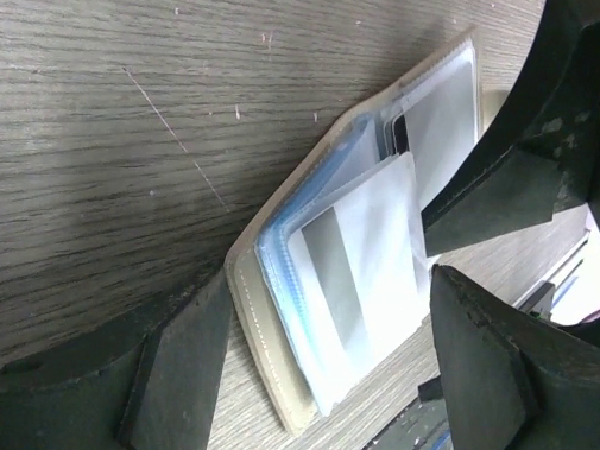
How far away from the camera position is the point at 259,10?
0.138m

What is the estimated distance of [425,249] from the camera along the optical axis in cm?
19.9

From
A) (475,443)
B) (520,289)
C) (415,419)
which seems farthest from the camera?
(520,289)

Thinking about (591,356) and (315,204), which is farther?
(315,204)

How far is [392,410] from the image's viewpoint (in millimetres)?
286

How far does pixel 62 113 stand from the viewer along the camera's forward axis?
107mm

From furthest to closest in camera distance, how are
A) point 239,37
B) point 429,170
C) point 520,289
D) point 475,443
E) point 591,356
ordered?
1. point 520,289
2. point 429,170
3. point 239,37
4. point 475,443
5. point 591,356

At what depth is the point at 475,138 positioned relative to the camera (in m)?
0.250

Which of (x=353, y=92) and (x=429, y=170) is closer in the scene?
(x=353, y=92)

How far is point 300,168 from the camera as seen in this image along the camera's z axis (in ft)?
0.547

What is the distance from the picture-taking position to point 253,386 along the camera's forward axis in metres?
0.181

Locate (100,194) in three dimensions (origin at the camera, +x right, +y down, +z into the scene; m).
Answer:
(-0.044, -0.007, 0.118)

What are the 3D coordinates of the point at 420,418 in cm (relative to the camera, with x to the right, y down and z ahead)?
(7.6, 12.2, 32.2)

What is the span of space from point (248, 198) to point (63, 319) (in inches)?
2.34

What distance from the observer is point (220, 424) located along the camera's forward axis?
0.172m

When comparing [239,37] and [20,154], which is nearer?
[20,154]

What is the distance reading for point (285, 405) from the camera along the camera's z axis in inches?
7.30

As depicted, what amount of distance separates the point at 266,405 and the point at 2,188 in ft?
0.404

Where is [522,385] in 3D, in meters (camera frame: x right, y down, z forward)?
(0.032, 0.023, 0.073)

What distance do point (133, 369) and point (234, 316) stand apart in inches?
3.28

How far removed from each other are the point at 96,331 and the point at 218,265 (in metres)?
0.050

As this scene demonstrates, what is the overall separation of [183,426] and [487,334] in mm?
63

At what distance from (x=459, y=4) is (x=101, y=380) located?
22.0 centimetres
